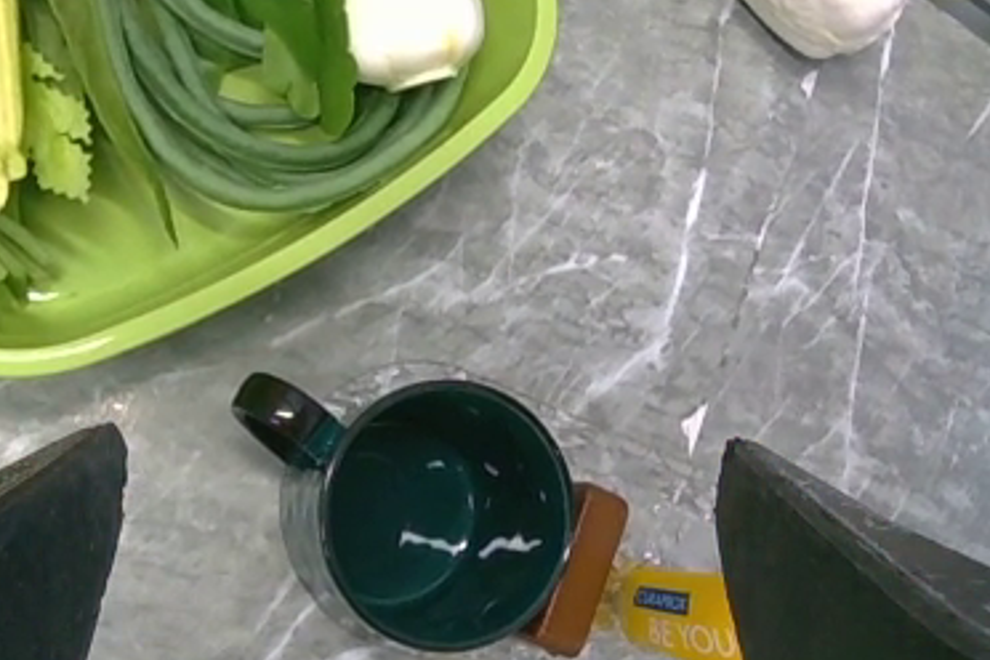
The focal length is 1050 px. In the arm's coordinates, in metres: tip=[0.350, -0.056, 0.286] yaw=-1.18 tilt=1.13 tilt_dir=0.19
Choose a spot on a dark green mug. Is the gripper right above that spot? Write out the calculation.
Dark green mug: at (424, 546)
Going straight down, the gripper lands at: (172, 514)
Gap right in the picture ≈ 0.098 m
Gap up in the picture ≈ -0.010 m
Picture right, in the arm's axes = (cos(yaw), sin(yaw)) = (cos(-1.18), sin(-1.18)) = (0.381, -0.925)
Picture up, in the arm's axes = (-sin(yaw), cos(yaw)) = (0.925, 0.381)
Move = gap right × picture right + gap up × picture up = 0.098 × (0.381, -0.925) + (-0.010) × (0.925, 0.381) = (0.028, -0.094) m
Goal = tip + move = (0.350, -0.056) + (0.028, -0.094) = (0.378, -0.150) m
Length of the move = √(0.028² + (-0.094)²) = 0.098 m
Lined up (within 0.02 m)? 0.098 ≥ 0.02, so no
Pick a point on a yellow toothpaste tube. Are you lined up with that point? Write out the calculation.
Yellow toothpaste tube: at (690, 621)
Going straight down, the gripper lands at: (172, 514)
Gap right in the picture ≈ 0.153 m
Gap up in the picture ≈ -0.034 m
Picture right, in the arm's axes = (cos(yaw), sin(yaw)) = (cos(-1.18), sin(-1.18)) = (0.381, -0.925)
Picture up, in the arm's axes = (-sin(yaw), cos(yaw)) = (0.925, 0.381)
Move = gap right × picture right + gap up × picture up = 0.153 × (0.381, -0.925) + (-0.034) × (0.925, 0.381) = (0.027, -0.154) m
Goal = tip + move = (0.350, -0.056) + (0.027, -0.154) = (0.377, -0.210) m
Length of the move = √(0.027² + (-0.154)²) = 0.156 m
Lined up (within 0.02 m)? 0.156 ≥ 0.02, so no
